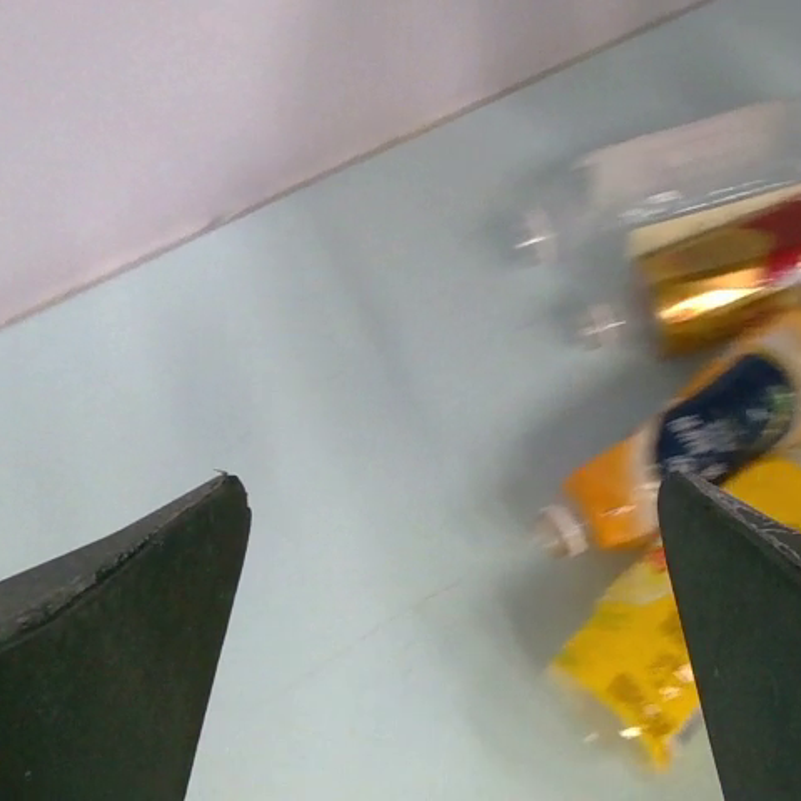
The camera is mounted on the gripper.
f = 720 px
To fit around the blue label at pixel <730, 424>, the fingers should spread 4 cm.
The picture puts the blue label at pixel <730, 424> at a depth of 38 cm.
